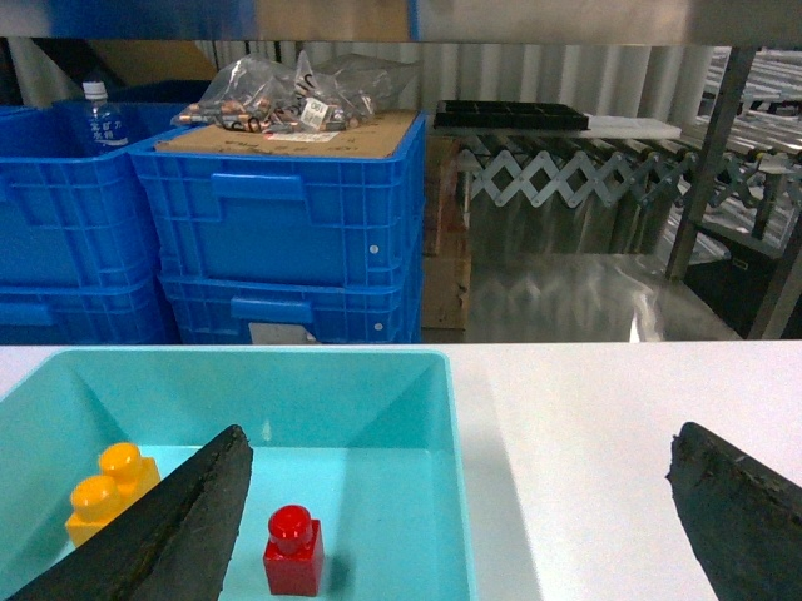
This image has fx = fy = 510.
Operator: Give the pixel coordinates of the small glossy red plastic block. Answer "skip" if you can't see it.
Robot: column 293, row 554
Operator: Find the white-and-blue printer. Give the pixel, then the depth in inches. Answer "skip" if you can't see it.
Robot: skip
